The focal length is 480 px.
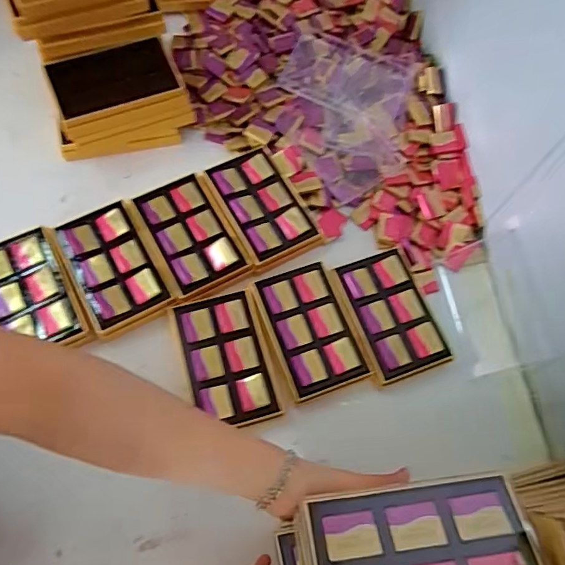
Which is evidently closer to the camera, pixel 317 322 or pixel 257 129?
pixel 317 322

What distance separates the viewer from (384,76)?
747 millimetres

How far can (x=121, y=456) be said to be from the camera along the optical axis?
356mm

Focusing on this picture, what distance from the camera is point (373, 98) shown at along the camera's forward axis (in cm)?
73.9

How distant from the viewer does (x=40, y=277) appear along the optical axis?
0.606m

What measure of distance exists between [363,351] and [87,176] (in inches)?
18.53

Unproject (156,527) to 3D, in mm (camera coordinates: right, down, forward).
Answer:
(-143, 279, 531)

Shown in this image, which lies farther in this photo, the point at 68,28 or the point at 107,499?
the point at 68,28

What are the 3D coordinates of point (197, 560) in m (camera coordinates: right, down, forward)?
(-0.094, 0.306, 0.510)

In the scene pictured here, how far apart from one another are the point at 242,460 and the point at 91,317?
1.005 ft

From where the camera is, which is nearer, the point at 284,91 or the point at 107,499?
the point at 107,499

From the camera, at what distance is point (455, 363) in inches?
24.93

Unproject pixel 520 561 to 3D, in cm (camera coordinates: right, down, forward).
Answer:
(17.2, 20.2, 33.7)

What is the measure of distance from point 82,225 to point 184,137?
0.697 ft

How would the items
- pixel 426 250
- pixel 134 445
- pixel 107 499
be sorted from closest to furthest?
pixel 134 445 → pixel 107 499 → pixel 426 250

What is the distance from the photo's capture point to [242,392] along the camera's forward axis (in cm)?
56.5

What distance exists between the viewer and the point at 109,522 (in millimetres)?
532

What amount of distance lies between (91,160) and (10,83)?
235 mm

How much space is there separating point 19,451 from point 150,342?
0.632ft

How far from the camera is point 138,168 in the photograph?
2.350ft

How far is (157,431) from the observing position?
13.90 inches

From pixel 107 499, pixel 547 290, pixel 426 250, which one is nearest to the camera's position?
pixel 107 499

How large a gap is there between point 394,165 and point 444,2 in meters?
0.324
